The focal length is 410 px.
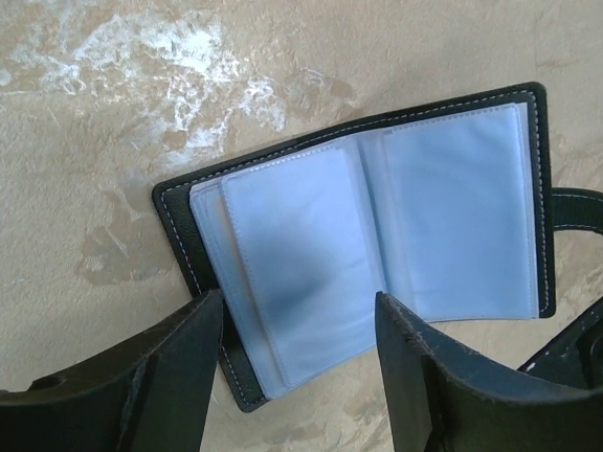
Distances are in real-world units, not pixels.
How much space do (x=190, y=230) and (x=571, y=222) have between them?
0.15 metres

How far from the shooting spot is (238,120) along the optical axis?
0.16 m

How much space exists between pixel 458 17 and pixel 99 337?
205 millimetres

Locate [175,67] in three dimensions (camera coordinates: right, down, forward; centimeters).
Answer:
(-4.4, -5.5, 14.4)

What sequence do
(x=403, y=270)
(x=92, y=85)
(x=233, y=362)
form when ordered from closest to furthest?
(x=92, y=85) → (x=233, y=362) → (x=403, y=270)

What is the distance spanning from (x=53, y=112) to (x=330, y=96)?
0.325 feet

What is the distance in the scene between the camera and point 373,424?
214 millimetres

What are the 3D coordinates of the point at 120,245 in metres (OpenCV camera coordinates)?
(-0.064, 0.007, 0.147)

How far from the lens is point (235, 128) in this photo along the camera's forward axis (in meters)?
0.16

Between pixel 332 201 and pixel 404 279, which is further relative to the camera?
pixel 404 279

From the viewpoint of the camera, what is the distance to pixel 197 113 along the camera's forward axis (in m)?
0.15

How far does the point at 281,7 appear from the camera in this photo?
0.15 metres

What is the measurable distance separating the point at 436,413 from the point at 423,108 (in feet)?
0.40

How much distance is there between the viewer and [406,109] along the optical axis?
0.17 m

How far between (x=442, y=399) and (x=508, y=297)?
0.392ft

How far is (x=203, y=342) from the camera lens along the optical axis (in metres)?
0.12

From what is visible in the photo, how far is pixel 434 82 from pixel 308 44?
0.07 meters

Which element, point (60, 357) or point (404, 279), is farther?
point (404, 279)

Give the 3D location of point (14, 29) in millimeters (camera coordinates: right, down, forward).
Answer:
(-85, -58, 124)

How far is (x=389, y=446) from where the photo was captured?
0.22 meters

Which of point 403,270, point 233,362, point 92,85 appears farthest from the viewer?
point 403,270

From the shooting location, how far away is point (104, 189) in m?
0.14

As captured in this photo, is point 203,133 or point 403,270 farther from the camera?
point 403,270
